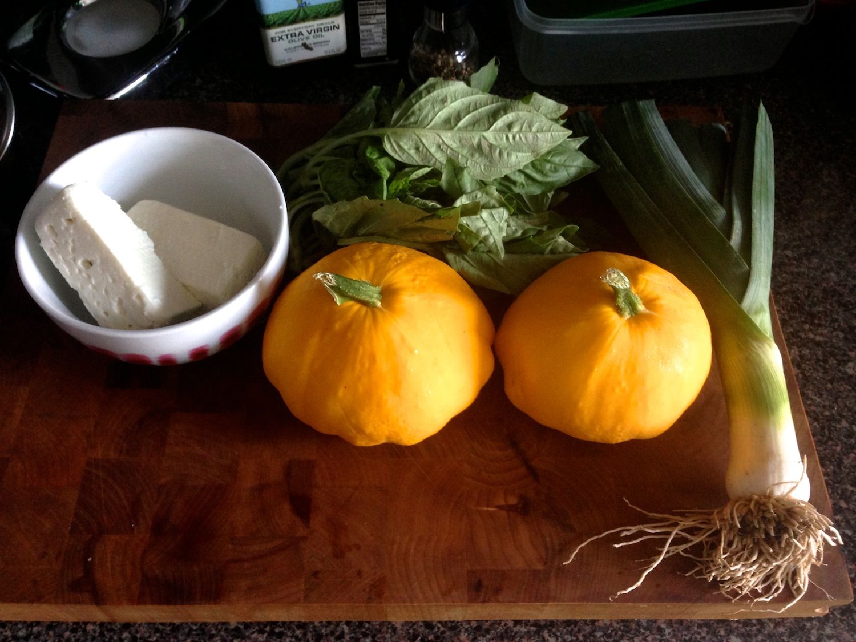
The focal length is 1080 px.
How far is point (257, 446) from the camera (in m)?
0.618
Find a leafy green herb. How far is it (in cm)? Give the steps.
Position in the image: (441, 181)
Edge pixels: (280, 178), (596, 168)
Size in pixels = √((596 - 280)² + (178 - 168)²) = 316 px
Real size ≈ 18.8 cm
Distance = focal length × real size / size in pixels = 1080 × 18.8 / 316 = 64.3 cm
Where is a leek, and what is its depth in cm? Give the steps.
Position in the image: (747, 368)
Edge pixels: (648, 101), (785, 608)
Size in pixels = √((785 - 648)² + (608 - 101)²) = 525 px
Real size ≈ 29.9 cm
Distance = focal length × real size / size in pixels = 1080 × 29.9 / 525 = 61.5 cm
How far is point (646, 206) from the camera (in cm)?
67.1
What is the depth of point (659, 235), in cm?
66.3
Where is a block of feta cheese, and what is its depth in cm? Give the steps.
Position in the image: (110, 261)
Edge pixels: (51, 201), (170, 323)
Size in pixels = √((170 - 51)² + (323 - 201)²) = 170 px
Real size ≈ 9.4 cm
Distance = focal length × real size / size in pixels = 1080 × 9.4 / 170 = 59.7 cm
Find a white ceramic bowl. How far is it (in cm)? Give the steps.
Position in the image: (182, 186)
Edge pixels: (41, 305), (272, 174)
Size in pixels = √((272 - 41)² + (305 - 174)²) = 266 px
Real size ≈ 15.6 cm
Distance = focal length × real size / size in pixels = 1080 × 15.6 / 266 = 63.3 cm
